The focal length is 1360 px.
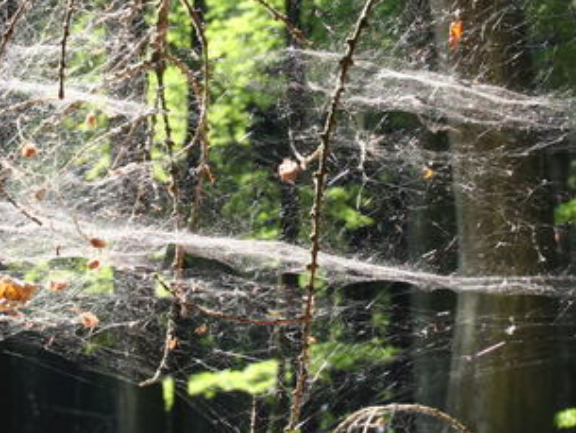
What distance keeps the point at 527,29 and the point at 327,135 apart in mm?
5744

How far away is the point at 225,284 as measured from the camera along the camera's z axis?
20.6 ft

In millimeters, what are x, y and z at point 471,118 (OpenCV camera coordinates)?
(881, -479, 6705)

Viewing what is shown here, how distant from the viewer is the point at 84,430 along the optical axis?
2351cm

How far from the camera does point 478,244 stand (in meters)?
7.87

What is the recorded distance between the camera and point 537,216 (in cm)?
798

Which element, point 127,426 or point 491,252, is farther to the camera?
point 127,426

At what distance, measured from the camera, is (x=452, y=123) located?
289 inches

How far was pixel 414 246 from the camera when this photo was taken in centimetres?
1070

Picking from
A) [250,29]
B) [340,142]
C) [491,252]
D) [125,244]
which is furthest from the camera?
[250,29]

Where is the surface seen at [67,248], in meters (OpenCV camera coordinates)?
(-0.83, 0.12, 5.07)

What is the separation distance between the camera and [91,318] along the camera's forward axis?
14.0ft

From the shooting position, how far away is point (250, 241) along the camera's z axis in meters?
5.87

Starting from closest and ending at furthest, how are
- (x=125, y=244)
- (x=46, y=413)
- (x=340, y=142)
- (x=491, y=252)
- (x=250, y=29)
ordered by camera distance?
(x=125, y=244)
(x=340, y=142)
(x=491, y=252)
(x=250, y=29)
(x=46, y=413)

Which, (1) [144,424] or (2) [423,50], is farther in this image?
(1) [144,424]

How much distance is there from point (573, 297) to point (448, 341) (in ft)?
6.98

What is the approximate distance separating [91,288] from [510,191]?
9.24 feet

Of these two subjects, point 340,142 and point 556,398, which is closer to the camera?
point 340,142

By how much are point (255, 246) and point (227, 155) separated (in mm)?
4969

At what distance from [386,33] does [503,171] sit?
1673 millimetres

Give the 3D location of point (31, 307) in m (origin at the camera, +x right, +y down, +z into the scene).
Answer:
(-1.11, 0.39, 5.82)

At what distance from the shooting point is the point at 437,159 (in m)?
7.60

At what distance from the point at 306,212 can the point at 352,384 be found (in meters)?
1.82
